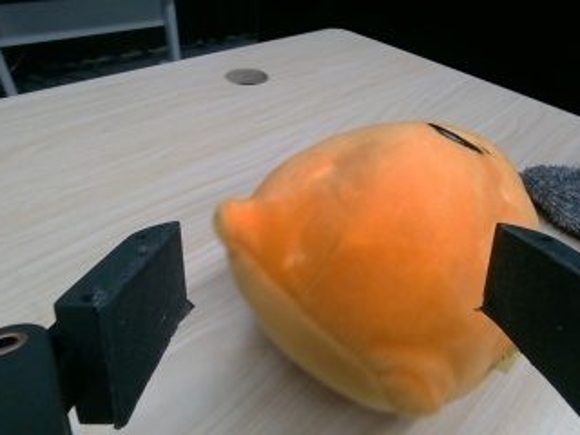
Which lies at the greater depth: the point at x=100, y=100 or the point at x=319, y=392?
The point at x=100, y=100.

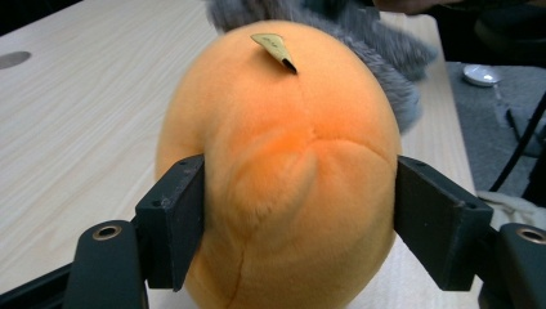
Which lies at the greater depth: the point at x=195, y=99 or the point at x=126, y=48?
The point at x=126, y=48.

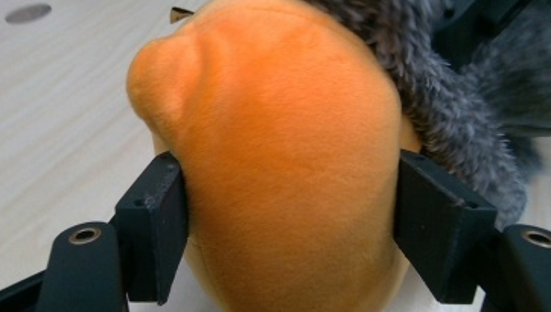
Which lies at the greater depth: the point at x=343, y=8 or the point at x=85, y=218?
The point at x=85, y=218.

